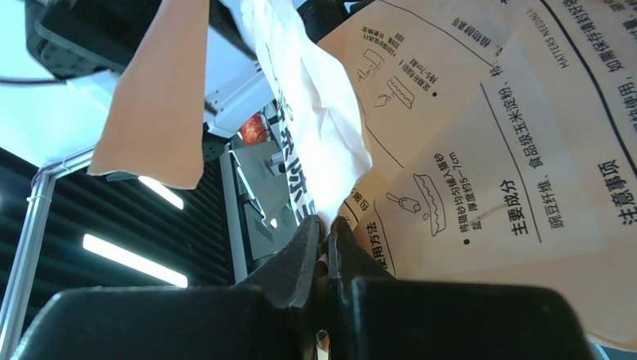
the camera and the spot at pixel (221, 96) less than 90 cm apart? yes
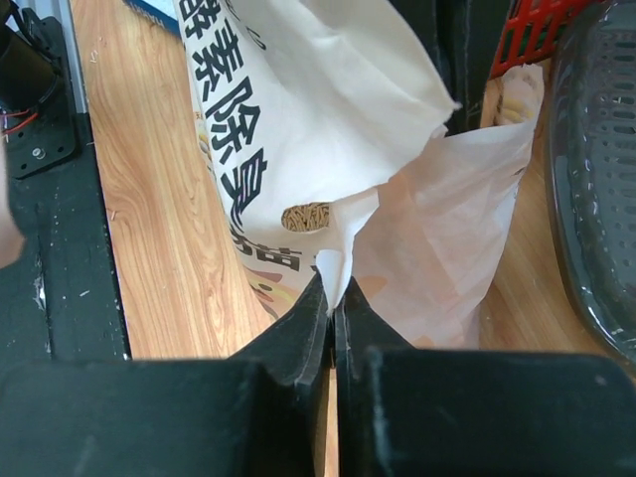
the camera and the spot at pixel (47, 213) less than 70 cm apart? yes
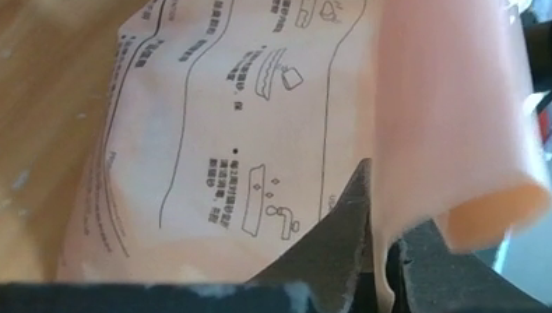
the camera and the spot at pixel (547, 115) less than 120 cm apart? yes
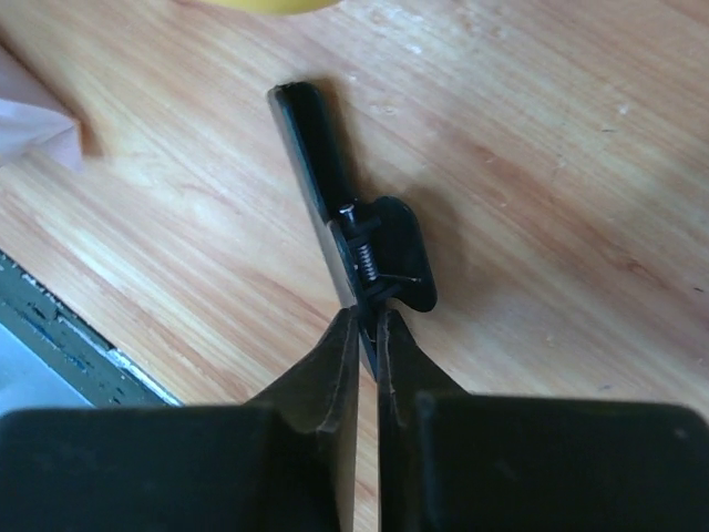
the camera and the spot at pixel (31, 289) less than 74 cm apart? yes
